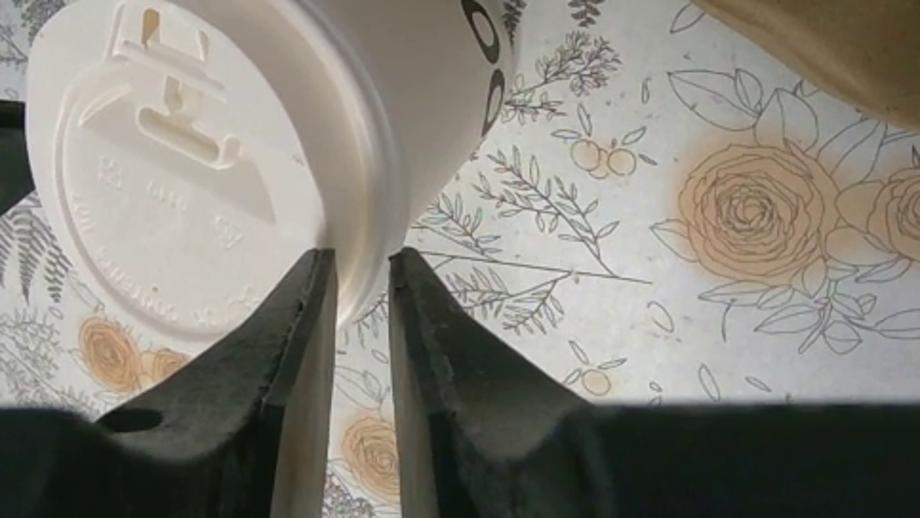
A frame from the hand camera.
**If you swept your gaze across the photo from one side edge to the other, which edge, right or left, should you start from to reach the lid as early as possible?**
left

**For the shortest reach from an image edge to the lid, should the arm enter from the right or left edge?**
left

